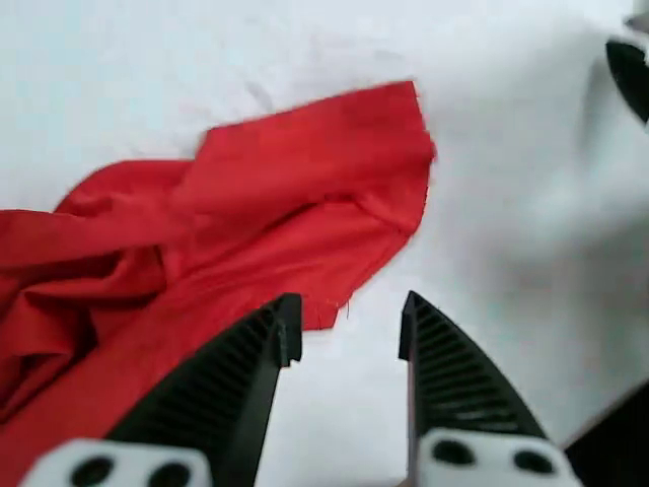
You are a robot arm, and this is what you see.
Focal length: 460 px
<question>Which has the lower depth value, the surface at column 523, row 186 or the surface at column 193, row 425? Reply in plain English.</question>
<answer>The surface at column 193, row 425.</answer>
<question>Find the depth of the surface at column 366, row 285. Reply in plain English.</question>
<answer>0.256 metres, roughly.</answer>
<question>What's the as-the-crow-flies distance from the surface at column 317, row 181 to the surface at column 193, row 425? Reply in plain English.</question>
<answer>About 0.159 metres apart.</answer>
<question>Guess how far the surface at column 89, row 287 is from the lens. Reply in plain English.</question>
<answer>About 0.247 metres.</answer>
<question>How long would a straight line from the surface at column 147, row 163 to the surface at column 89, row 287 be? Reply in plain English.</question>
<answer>Estimated: 0.073 metres.</answer>
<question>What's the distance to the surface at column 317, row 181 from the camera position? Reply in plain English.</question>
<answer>0.229 metres from the camera.</answer>
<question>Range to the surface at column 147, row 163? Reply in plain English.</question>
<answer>Somewhere near 0.245 metres.</answer>
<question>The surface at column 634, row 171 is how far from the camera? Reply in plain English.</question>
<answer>It's about 0.234 metres away.</answer>
